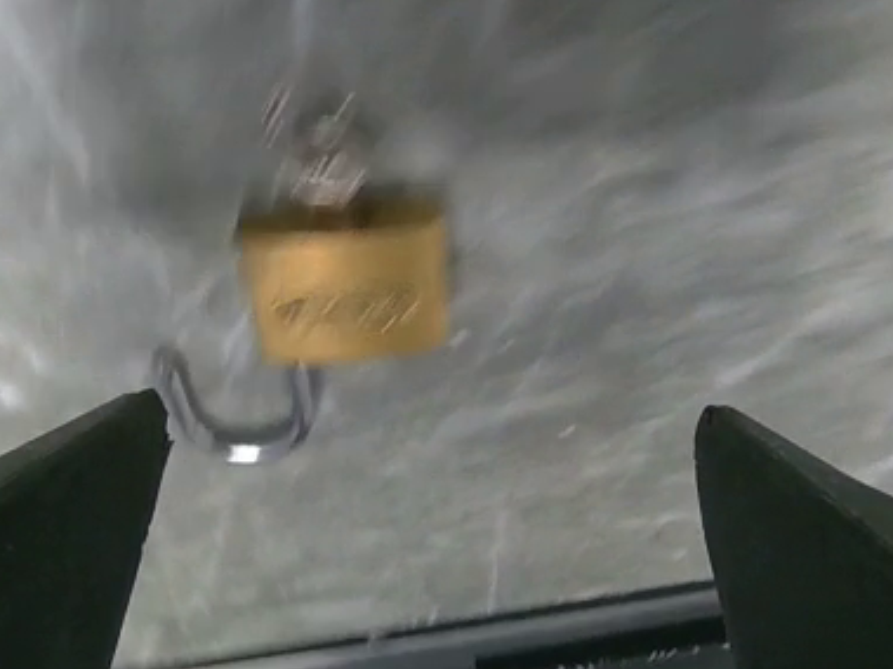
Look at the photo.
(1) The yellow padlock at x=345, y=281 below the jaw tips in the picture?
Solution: no
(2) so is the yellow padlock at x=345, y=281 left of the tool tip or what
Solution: yes
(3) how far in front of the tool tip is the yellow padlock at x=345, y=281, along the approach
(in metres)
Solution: 0.029 m
